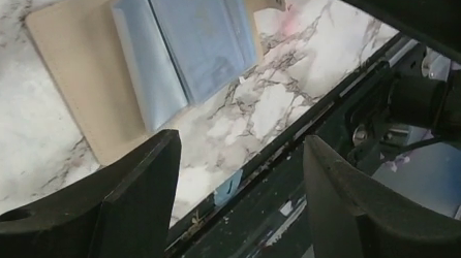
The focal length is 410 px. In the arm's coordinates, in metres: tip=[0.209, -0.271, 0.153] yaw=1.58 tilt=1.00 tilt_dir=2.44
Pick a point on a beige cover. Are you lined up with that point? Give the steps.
Beige cover: pixel (73, 30)
Going straight down, the gripper lands at: (83, 97)
Offset right in the picture ≈ -0.004 m
Offset up in the picture ≈ 0.040 m
Picture right, in the arm's axes = (cos(yaw), sin(yaw)) = (cos(1.58), sin(1.58)) = (-0.009, 1.000)
Picture up, in the arm's axes = (-sin(yaw), cos(yaw)) = (-1.000, -0.009)
Move = offset right · picture right + offset up · picture up = -0.004 · (-0.009, 1.000) + 0.040 · (-1.000, -0.009) = (-0.040, -0.004) m
Goal = tip + move = (0.209, -0.271) + (-0.040, -0.004) = (0.169, -0.275) m
Length of the move = √((-0.040)² + (-0.004)²) = 0.040 m
Lined up (within 0.02 m)? 0.040 ≥ 0.02, so no
